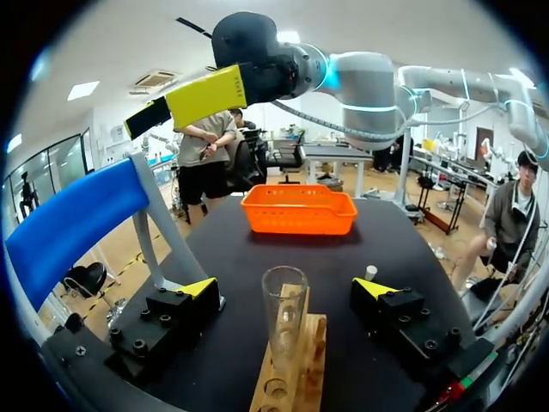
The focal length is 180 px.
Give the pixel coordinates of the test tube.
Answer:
(283, 318)

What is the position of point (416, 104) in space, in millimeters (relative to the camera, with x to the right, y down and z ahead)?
(346, -261, 297)

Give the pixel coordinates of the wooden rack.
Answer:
(292, 370)

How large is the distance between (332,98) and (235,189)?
4183mm

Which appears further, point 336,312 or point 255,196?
point 255,196

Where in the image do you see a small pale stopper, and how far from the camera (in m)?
(369, 273), 0.293 m

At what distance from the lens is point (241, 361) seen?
0.611 ft

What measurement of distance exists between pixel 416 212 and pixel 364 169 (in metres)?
2.563

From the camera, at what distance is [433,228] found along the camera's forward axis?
5.292ft

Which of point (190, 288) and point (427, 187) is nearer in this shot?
point (190, 288)

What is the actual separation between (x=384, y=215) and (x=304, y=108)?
4.813m

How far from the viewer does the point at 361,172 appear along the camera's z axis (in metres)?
1.790

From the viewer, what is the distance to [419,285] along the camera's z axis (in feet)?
0.842

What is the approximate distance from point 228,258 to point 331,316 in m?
0.258

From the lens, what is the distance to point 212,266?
14.90 inches

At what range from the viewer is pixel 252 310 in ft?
0.898

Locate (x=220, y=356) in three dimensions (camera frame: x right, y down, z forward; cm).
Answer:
(-8.4, 21.9, 19.2)

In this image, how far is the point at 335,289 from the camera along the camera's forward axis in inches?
11.77

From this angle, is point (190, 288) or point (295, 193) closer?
point (190, 288)

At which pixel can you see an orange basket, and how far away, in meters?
[300, 208], 0.422 meters

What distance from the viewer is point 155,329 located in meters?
0.046
